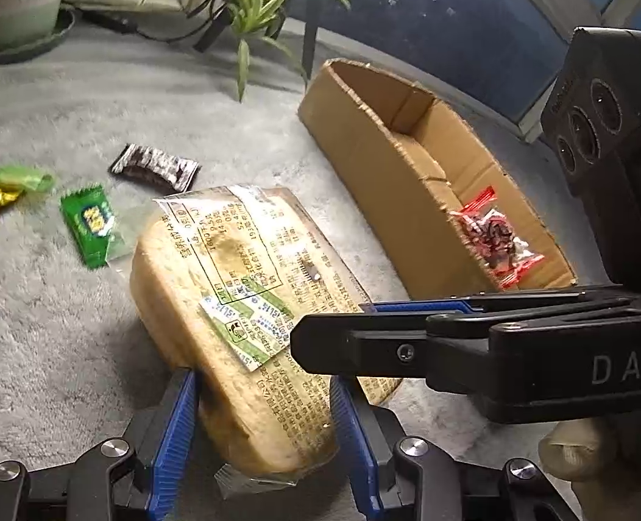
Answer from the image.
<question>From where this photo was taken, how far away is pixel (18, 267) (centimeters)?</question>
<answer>13.0 centimeters.</answer>
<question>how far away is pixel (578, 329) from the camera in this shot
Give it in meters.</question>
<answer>0.057 meters.</answer>
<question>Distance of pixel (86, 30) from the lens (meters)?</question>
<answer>0.272 meters.</answer>
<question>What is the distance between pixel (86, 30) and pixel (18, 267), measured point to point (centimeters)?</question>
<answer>29.5 centimeters.</answer>
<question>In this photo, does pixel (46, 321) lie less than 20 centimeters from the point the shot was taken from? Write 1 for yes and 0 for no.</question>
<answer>1</answer>
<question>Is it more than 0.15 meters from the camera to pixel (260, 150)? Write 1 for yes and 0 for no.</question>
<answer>1</answer>
